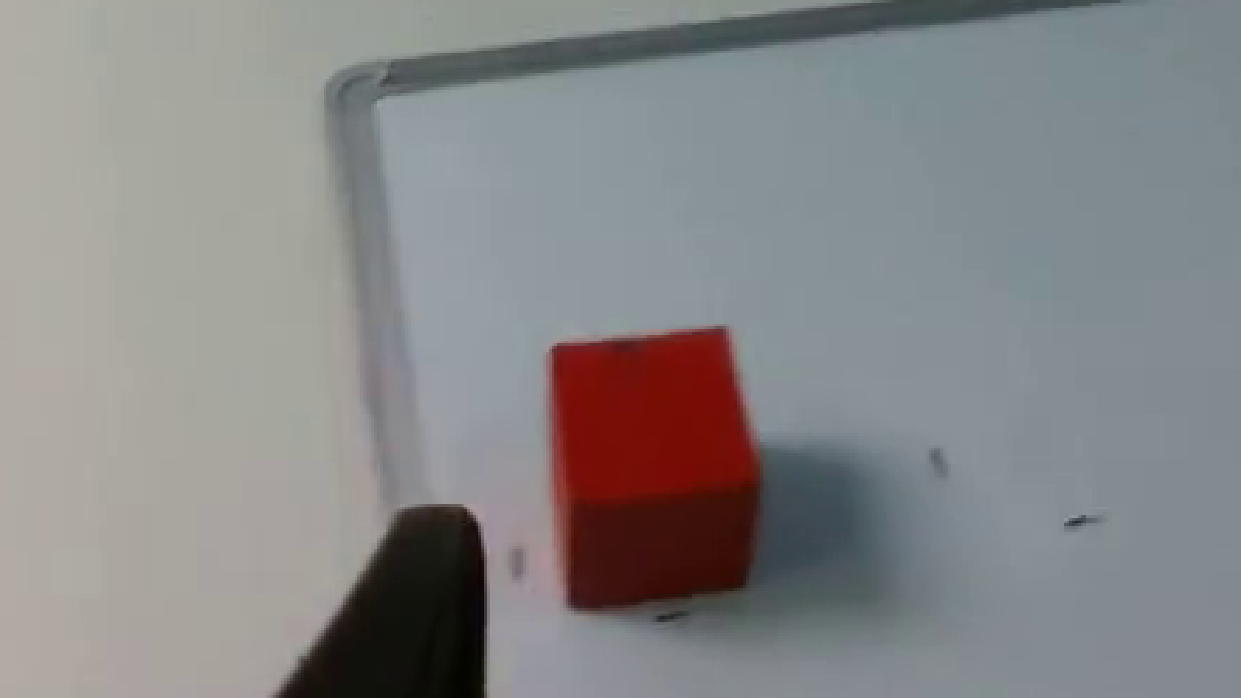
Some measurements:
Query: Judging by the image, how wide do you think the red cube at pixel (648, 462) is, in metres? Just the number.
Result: 0.052
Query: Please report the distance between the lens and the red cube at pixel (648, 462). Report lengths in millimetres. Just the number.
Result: 431
